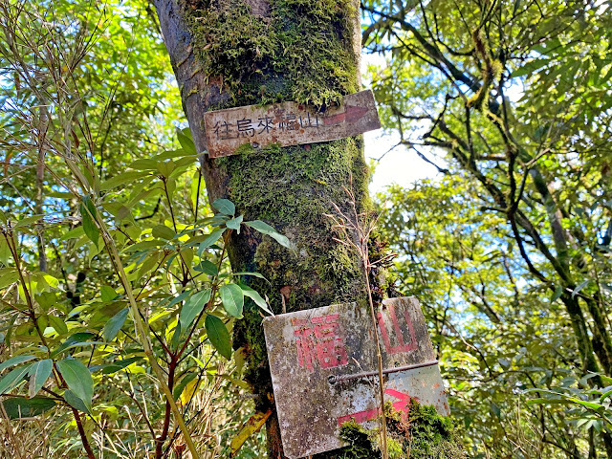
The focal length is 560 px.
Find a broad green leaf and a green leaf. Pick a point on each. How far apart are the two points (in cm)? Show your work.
Broad green leaf: pixel (115, 365), depth ≈ 94.0 cm
Green leaf: pixel (77, 380), depth ≈ 77.9 cm
Difference across the image ≈ 2.0 cm
Depth difference = 94.0 − 77.9 = 16.1 cm
Straight-line distance = √(difference across the image² + depth difference²) = √(2.0² + 16.1²) = 16.2 cm
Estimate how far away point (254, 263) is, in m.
1.022
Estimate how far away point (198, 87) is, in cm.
111.7
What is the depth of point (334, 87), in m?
1.117
